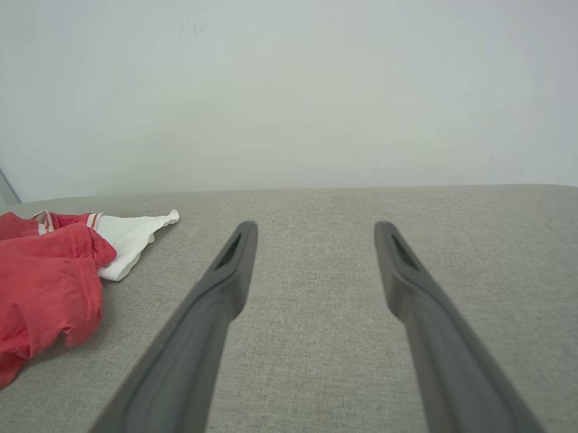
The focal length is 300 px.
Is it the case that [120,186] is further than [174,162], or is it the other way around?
[120,186]

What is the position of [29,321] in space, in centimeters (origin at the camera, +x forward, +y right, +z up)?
(22.1, -18.8, -7.6)

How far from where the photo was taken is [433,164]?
22.49 inches

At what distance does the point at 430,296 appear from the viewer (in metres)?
0.073

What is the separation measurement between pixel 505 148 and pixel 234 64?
21.27 inches

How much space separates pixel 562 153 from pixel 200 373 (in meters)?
0.715

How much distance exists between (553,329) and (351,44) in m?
0.497

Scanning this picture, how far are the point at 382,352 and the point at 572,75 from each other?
0.589 metres

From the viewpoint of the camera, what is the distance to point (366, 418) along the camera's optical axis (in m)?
0.175

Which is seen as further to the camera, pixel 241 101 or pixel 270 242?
pixel 241 101

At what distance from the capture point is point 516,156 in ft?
1.738

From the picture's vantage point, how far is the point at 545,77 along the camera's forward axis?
18.01 inches

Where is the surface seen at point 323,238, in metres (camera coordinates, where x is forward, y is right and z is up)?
(0.329, 0.038, -0.024)

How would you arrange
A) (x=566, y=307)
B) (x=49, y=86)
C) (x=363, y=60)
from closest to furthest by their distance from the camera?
(x=566, y=307)
(x=363, y=60)
(x=49, y=86)

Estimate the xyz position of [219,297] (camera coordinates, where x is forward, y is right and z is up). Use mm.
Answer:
(81, -19, -22)

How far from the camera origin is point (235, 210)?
422 mm

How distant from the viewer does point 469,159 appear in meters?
0.551

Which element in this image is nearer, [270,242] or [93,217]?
[270,242]

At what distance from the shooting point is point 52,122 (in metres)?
0.706

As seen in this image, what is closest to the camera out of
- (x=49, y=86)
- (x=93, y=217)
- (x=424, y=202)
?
(x=424, y=202)

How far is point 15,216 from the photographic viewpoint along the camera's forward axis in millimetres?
354

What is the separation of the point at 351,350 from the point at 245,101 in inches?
20.29

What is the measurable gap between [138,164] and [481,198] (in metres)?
0.705
